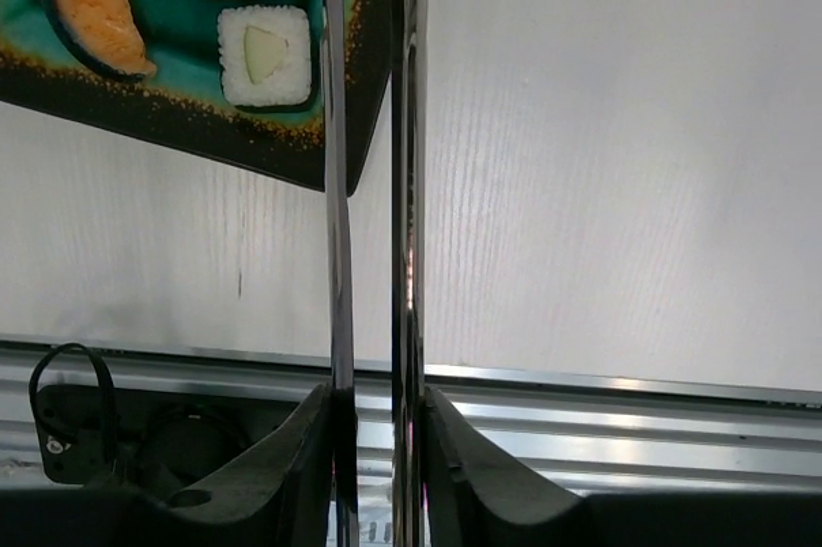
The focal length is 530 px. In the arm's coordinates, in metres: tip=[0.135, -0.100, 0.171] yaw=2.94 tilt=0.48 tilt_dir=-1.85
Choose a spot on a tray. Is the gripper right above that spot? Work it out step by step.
Tray: pixel (10, 55)
Going straight down, the gripper lands at: (373, 257)
Offset right in the image: about -0.167 m
Offset up in the image: about 0.099 m
Image right, in the arm's axes = (cos(yaw), sin(yaw)) = (cos(2.94), sin(2.94)) = (-0.980, 0.200)
Image up, in the arm's axes = (-sin(yaw), cos(yaw)) = (-0.200, -0.980)
Move = offset right * image right + offset up * image up = -0.167 * (-0.980, 0.200) + 0.099 * (-0.200, -0.980) = (0.144, -0.130) m
Goal = tip + move = (0.135, -0.100) + (0.144, -0.130) = (0.279, -0.230) m
Distance to move = sqrt(0.144^2 + (-0.130)^2) = 0.194 m
Lined up (within 0.02 m)? 0.194 >= 0.02, so no
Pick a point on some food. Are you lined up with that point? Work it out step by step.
Food: pixel (264, 40)
Going straight down, the gripper lands at: (373, 257)
Offset right in the image: about -0.049 m
Offset up in the image: about 0.105 m
Image right, in the arm's axes = (cos(yaw), sin(yaw)) = (cos(2.94), sin(2.94)) = (-0.980, 0.200)
Image up, in the arm's axes = (-sin(yaw), cos(yaw)) = (-0.200, -0.980)
Move = offset right * image right + offset up * image up = -0.049 * (-0.980, 0.200) + 0.105 * (-0.200, -0.980) = (0.027, -0.113) m
Goal = tip + move = (0.135, -0.100) + (0.027, -0.113) = (0.162, -0.213) m
Distance to move = sqrt(0.027^2 + (-0.113)^2) = 0.116 m
Lined up (within 0.02 m)? 0.116 >= 0.02, so no
